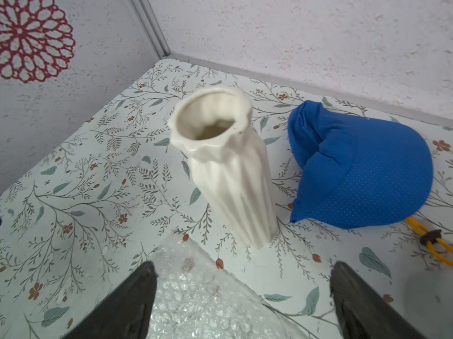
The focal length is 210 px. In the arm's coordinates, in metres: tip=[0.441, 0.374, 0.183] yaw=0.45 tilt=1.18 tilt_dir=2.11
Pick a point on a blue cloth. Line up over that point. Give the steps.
Blue cloth: at (364, 159)
Spot straight below the gripper: (277, 317)
Gap right in the picture ≈ 0.118 m
Gap up in the picture ≈ 0.136 m
Picture right, in the arm's axes = (cos(yaw), sin(yaw)) = (cos(0.45), sin(0.45)) = (0.900, 0.435)
Picture up, in the arm's axes = (-sin(yaw), cos(yaw)) = (-0.435, 0.900)
Move = gap right * picture right + gap up * picture up = 0.118 * (0.900, 0.435) + 0.136 * (-0.435, 0.900) = (0.047, 0.174) m
Goal = tip + move = (0.441, 0.374) + (0.047, 0.174) = (0.488, 0.548) m
Distance to move = sqrt(0.047^2 + 0.174^2) = 0.180 m
Lined up before moving (within 0.02 m)? 0.180 >= 0.02, so no
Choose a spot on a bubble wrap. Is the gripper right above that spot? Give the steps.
Bubble wrap: at (207, 311)
Spot straight below the gripper: (277, 317)
Gap right in the picture ≈ -0.074 m
Gap up in the picture ≈ 0.006 m
Picture right, in the arm's axes = (cos(yaw), sin(yaw)) = (cos(0.45), sin(0.45)) = (0.900, 0.435)
Picture up, in the arm's axes = (-sin(yaw), cos(yaw)) = (-0.435, 0.900)
Move = gap right * picture right + gap up * picture up = -0.074 * (0.900, 0.435) + 0.006 * (-0.435, 0.900) = (-0.069, -0.027) m
Goal = tip + move = (0.441, 0.374) + (-0.069, -0.027) = (0.372, 0.347) m
Distance to move = sqrt((-0.069)^2 + (-0.027)^2) = 0.074 m
Lined up (within 0.02 m)? 0.074 >= 0.02, so no
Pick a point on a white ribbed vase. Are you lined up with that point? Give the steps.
White ribbed vase: at (213, 107)
Spot straight below the gripper: (277, 317)
Gap right in the picture ≈ -0.018 m
Gap up in the picture ≈ 0.095 m
Picture right, in the arm's axes = (cos(yaw), sin(yaw)) = (cos(0.45), sin(0.45)) = (0.900, 0.435)
Picture up, in the arm's axes = (-sin(yaw), cos(yaw)) = (-0.435, 0.900)
Move = gap right * picture right + gap up * picture up = -0.018 * (0.900, 0.435) + 0.095 * (-0.435, 0.900) = (-0.058, 0.078) m
Goal = tip + move = (0.441, 0.374) + (-0.058, 0.078) = (0.383, 0.452) m
Distance to move = sqrt((-0.058)^2 + 0.078^2) = 0.097 m
Lined up (within 0.02 m)? 0.097 >= 0.02, so no
